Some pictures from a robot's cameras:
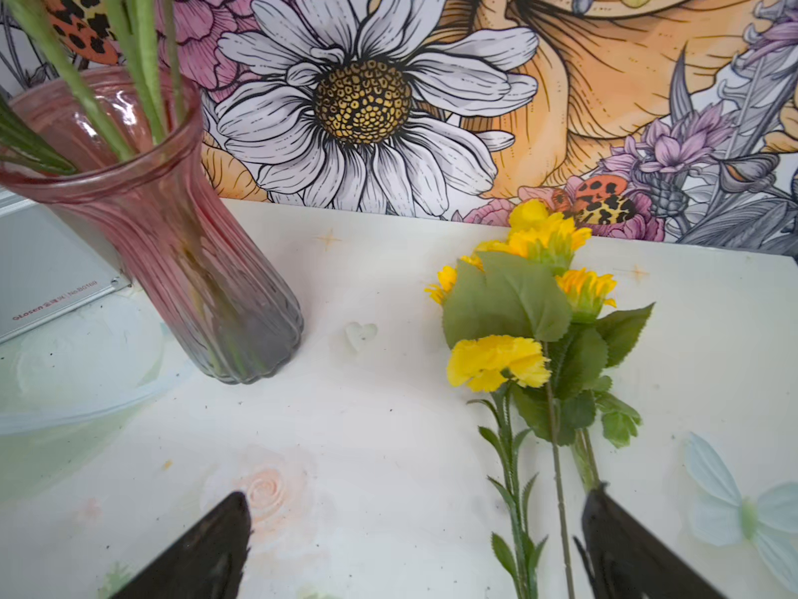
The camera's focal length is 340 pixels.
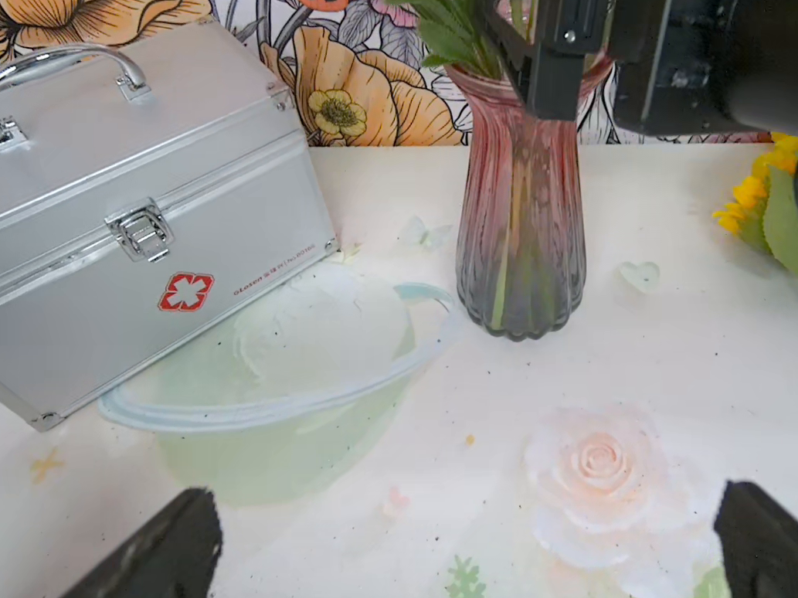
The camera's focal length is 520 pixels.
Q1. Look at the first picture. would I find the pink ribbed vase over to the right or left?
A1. left

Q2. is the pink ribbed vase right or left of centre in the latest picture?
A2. right

